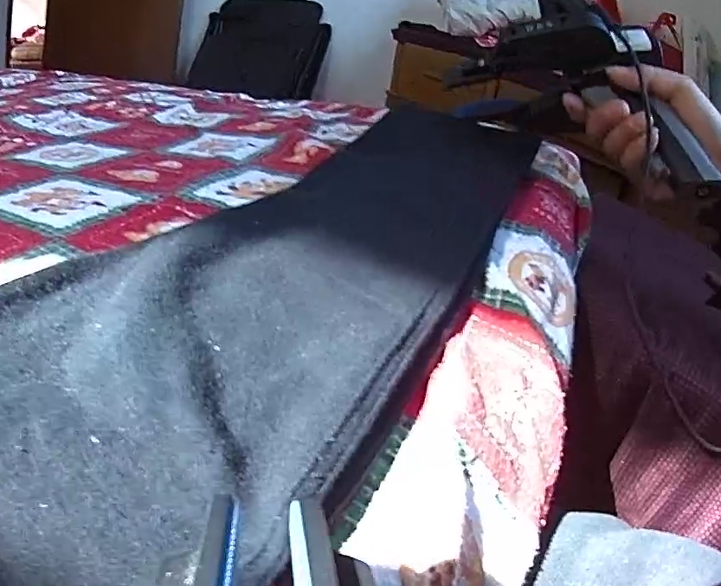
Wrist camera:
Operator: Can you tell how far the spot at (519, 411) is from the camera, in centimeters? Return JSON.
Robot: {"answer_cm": 23.8}
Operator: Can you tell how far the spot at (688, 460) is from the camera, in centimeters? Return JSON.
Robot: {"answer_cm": 29.0}
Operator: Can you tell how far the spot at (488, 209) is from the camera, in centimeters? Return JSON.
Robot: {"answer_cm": 34.3}
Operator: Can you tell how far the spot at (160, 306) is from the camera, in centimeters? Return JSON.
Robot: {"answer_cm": 20.0}
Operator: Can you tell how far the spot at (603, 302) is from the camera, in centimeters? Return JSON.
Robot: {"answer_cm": 35.1}
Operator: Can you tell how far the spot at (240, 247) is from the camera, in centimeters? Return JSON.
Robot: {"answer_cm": 25.1}
